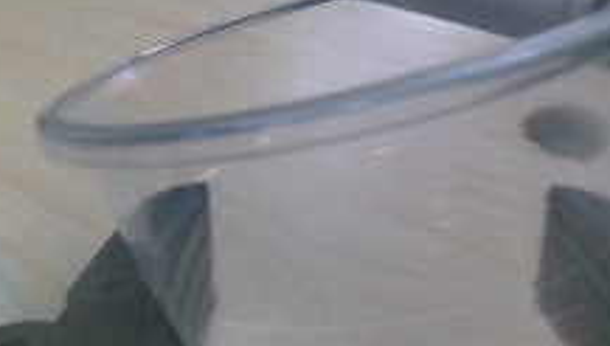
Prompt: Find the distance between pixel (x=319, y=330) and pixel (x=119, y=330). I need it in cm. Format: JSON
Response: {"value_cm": 2.5}

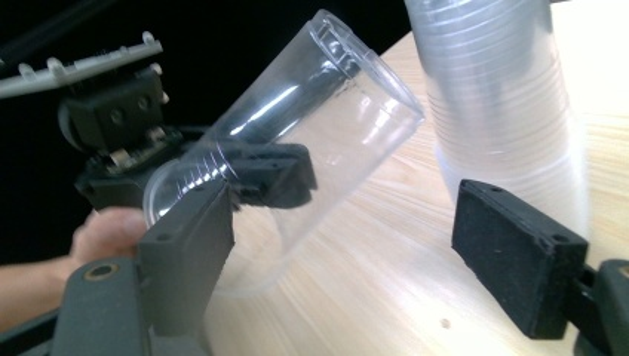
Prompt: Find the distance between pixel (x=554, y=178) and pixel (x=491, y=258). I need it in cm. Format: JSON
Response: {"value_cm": 10.3}

